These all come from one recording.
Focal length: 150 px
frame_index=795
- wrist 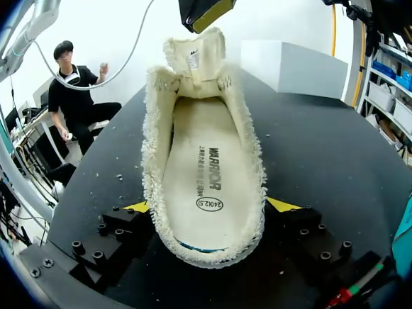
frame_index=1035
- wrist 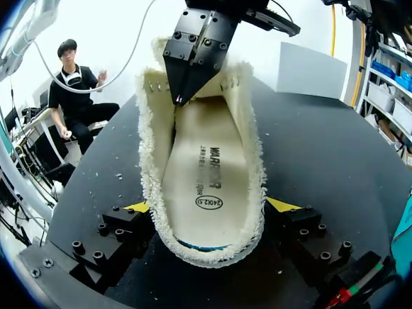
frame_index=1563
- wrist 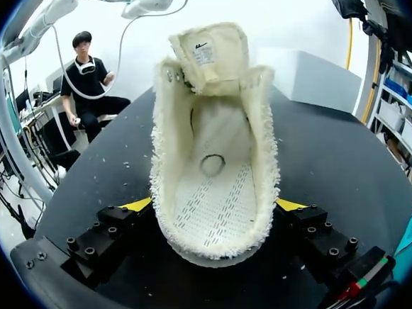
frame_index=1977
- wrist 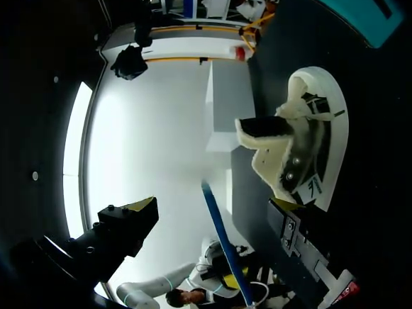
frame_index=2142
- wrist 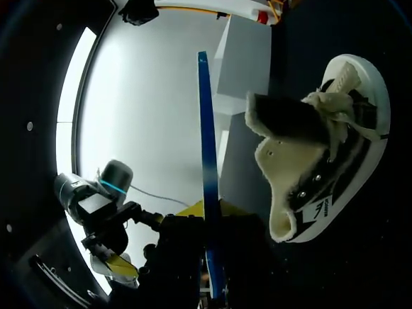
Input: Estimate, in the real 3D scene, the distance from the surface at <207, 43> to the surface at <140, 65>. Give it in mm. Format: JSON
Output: {"result_mm": 792}
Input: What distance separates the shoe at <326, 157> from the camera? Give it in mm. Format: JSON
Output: {"result_mm": 87}
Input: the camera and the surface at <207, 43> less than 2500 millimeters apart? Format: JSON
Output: {"result": true}
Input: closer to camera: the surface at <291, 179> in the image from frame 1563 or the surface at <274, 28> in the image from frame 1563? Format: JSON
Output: {"result": "surface at <291, 179> in the image from frame 1563"}
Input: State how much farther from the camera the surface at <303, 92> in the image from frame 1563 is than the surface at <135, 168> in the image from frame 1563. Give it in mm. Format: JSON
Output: {"result_mm": 162}
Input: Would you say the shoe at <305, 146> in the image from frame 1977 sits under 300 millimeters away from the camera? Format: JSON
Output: {"result": true}
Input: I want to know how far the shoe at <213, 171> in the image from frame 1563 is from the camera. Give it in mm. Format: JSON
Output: {"result_mm": 131}
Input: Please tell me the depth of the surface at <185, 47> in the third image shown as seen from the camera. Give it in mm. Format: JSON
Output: {"result_mm": 130}
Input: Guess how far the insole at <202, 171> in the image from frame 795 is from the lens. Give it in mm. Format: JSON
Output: {"result_mm": 119}
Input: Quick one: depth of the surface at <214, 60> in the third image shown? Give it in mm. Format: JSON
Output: {"result_mm": 149}
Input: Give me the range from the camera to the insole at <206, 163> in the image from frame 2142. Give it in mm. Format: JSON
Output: {"result_mm": 87}
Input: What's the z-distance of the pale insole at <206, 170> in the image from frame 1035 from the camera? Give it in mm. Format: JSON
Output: {"result_mm": 117}
